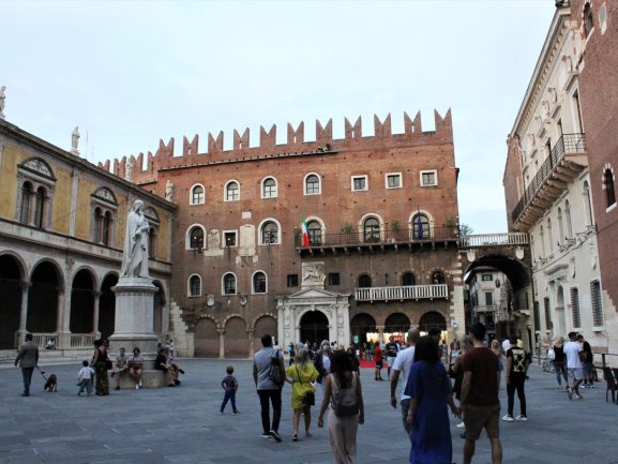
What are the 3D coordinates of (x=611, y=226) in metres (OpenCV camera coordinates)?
(9.05, -0.16, 16.52)

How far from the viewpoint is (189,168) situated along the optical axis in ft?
119

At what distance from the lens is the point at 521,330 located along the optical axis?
1301 inches

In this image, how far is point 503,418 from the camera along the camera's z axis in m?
9.52

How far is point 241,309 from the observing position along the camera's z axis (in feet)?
110

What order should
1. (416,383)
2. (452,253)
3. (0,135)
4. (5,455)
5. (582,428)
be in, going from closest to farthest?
(416,383), (5,455), (582,428), (0,135), (452,253)

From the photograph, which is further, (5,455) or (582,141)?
(582,141)

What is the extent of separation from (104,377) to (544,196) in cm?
1799

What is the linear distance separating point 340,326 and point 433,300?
537 cm

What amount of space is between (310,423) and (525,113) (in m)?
23.1

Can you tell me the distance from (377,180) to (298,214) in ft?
17.1

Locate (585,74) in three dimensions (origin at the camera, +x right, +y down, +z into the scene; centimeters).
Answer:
(895, -510, 1788)

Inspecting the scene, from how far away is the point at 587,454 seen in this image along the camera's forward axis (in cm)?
673

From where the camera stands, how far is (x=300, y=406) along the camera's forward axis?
788cm

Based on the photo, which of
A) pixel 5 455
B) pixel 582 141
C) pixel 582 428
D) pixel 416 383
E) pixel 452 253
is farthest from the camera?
pixel 452 253

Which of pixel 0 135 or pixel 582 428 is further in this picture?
pixel 0 135

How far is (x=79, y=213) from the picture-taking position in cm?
2779

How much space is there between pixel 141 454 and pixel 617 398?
32.1 ft

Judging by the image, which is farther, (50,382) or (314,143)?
(314,143)

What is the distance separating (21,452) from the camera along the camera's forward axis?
6.94m

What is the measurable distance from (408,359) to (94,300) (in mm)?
24603

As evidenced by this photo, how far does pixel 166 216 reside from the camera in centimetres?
3546

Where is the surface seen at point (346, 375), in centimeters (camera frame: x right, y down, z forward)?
(37, 142, 551)
